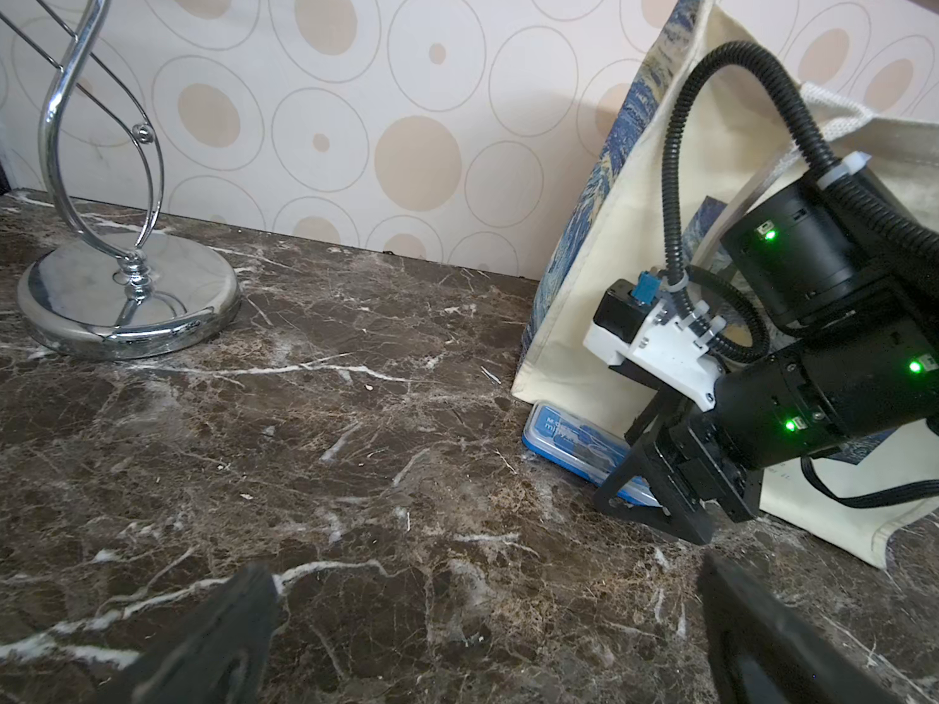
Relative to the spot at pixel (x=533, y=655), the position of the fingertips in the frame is higher.
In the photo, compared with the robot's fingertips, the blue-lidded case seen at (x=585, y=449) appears higher.
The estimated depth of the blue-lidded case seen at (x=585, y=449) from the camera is 14.1 in.
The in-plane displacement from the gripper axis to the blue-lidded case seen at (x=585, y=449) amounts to 3.3 in right and 5.8 in down.
